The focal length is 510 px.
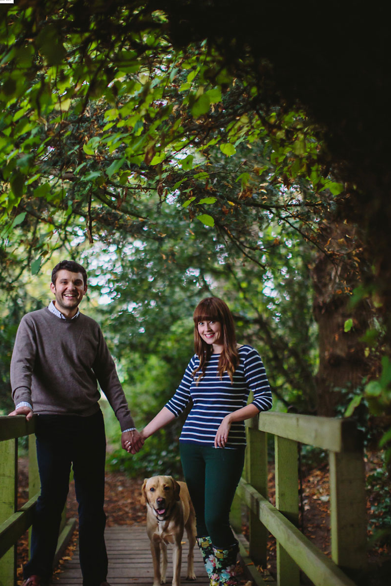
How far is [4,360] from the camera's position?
7.77 m

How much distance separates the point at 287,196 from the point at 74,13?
2.99m

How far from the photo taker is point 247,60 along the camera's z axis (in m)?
2.36

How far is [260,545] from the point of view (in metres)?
3.88

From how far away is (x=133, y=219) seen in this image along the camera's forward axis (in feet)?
18.0

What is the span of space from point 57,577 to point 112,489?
20.5 ft

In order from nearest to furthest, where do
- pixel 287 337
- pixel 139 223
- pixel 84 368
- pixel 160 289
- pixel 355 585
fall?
1. pixel 355 585
2. pixel 84 368
3. pixel 139 223
4. pixel 160 289
5. pixel 287 337

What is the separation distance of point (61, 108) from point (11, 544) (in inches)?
93.4

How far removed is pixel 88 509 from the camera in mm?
3375

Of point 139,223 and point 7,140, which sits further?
point 139,223

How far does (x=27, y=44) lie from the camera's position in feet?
7.91

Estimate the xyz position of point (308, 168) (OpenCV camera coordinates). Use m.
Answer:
(0.70, -0.77, 3.19)

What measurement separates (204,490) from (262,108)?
7.54 ft

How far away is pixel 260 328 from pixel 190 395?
615 centimetres

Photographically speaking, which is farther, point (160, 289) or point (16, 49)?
point (160, 289)

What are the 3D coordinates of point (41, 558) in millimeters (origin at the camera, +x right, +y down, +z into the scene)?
(-960, 1651, 3185)

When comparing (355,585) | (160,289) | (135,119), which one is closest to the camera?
(355,585)

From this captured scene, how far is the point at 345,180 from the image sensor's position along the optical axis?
7.56 feet

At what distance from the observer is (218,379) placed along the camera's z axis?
329 centimetres

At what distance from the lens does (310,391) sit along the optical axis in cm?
964

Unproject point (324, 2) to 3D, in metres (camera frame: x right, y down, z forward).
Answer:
(0.46, -1.03, 1.83)

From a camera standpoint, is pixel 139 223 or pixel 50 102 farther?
pixel 139 223

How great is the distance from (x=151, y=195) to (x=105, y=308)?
199 inches
